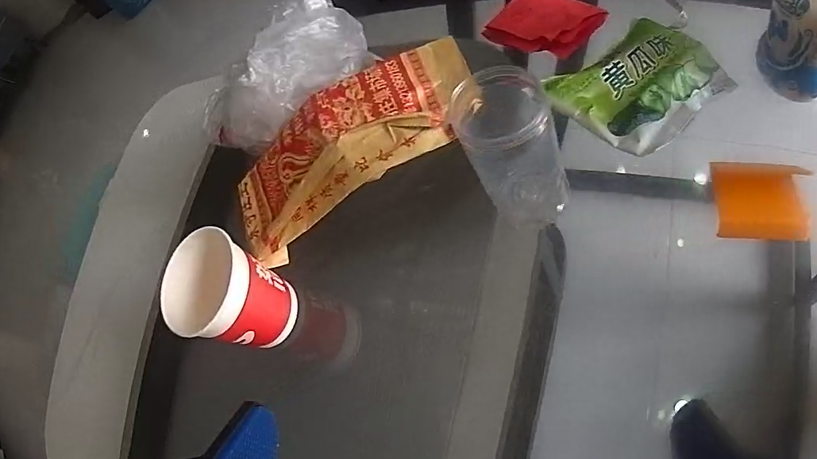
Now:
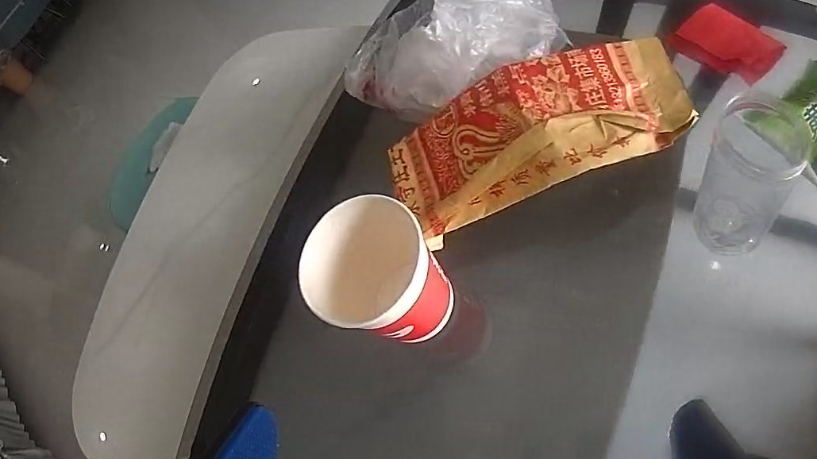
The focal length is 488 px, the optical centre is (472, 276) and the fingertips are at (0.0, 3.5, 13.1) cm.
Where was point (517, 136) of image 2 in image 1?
[318, 156]
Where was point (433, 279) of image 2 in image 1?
[262, 287]
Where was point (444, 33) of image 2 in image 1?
[257, 78]
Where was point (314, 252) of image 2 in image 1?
[172, 279]
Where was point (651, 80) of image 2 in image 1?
[444, 78]
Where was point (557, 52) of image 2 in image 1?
[357, 72]
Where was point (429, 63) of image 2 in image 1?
[249, 105]
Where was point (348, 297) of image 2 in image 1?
[202, 313]
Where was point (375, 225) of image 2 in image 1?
[214, 250]
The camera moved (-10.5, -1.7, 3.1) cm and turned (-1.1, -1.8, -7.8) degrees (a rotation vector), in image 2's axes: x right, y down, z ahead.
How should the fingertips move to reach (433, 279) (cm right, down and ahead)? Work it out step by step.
Match in image 1: (262, 287)
Lens distortion: too large to triangulate
Depth by eye ≈ 26.3 cm
Right of the camera = (x - centre x) · depth / focal length = (433 - 472) · 26.3 / 488 = -2.1 cm
Down from the camera = (y - centre y) · depth / focal length = (279 - 276) · 26.3 / 488 = 0.2 cm
Offset = (right, down, depth) - fingertips = (-2.1, 0.2, 26.3) - (0.0, 3.5, 13.1) = (-2.1, -3.3, 13.2) cm
Between the fingers? no
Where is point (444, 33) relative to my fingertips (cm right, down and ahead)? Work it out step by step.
Match in image 1: (257, 78)
Lens distortion: too large to triangulate
Depth by eye ≈ 27.2 cm
Right of the camera ≈ -1.7 cm
Down from the camera ≈ -14.8 cm
Offset = (right, down, depth) - fingertips = (-1.7, -14.8, 27.2) - (0.0, 3.5, 13.1) = (-1.7, -18.3, 14.1) cm
Between the fingers? no
